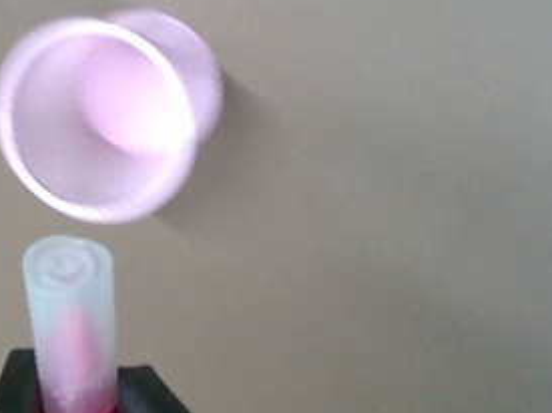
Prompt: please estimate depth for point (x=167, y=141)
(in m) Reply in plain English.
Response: The distance between the lens and point (x=167, y=141) is 0.418 metres.

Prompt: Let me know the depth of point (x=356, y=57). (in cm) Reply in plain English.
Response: Point (x=356, y=57) has a depth from the camera of 40.9 centimetres.

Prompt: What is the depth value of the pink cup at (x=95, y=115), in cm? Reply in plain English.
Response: Looking through the camera, the pink cup at (x=95, y=115) is about 42.2 centimetres away.

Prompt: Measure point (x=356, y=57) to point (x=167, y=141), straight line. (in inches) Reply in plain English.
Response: The segment joining point (x=356, y=57) and point (x=167, y=141) has a length of 4.3 inches.

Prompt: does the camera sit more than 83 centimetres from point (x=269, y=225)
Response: nope

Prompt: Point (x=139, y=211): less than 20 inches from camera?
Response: yep

